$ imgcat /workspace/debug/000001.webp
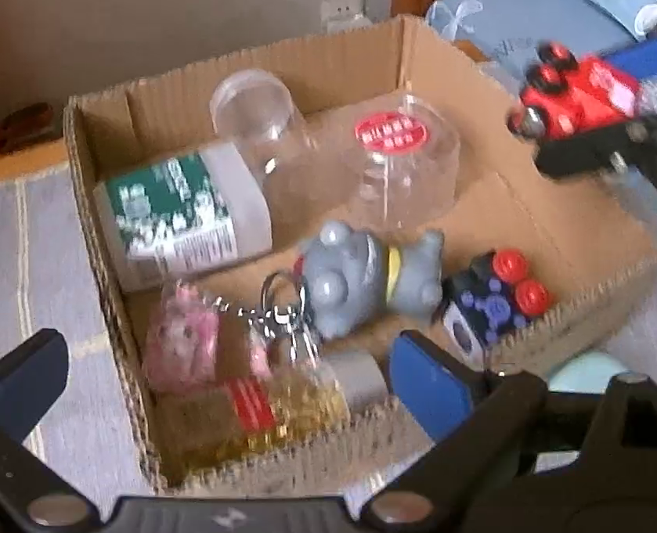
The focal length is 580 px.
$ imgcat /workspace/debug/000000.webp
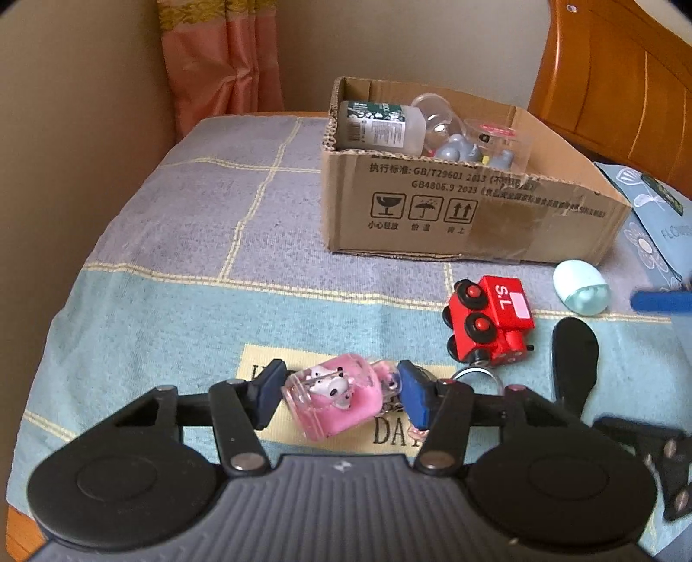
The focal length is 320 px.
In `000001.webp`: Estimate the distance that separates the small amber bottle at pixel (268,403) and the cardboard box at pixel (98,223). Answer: Roughly 124mm.
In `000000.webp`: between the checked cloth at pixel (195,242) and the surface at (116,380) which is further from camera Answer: The checked cloth at pixel (195,242).
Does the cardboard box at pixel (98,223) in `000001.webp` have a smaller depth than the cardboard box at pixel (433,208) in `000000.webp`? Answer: No.
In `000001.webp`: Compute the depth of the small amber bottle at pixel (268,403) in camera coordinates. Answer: Roughly 230mm.
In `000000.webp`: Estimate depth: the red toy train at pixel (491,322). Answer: Roughly 161mm.
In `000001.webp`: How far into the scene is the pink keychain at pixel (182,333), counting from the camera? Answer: Roughly 260mm.
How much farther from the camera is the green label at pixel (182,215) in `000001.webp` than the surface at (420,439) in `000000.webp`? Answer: 138mm.
